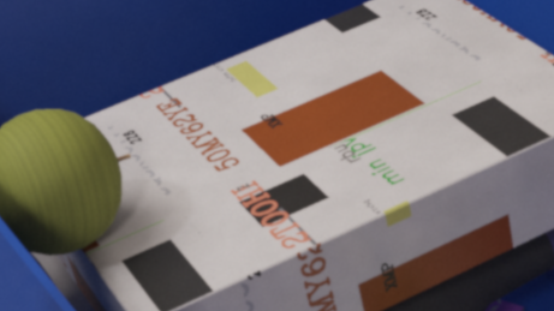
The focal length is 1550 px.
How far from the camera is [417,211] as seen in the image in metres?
0.778

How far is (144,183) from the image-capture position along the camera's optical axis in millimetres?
839

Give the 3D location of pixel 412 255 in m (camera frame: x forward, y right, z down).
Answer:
(0.789, 0.069, 0.051)

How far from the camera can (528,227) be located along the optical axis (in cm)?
81.6

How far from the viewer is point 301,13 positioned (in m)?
1.070

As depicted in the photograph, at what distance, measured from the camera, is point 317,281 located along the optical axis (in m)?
0.769

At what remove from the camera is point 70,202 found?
75.5cm

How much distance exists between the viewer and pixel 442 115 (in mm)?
836

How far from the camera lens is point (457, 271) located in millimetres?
807

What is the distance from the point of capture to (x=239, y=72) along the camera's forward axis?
922mm
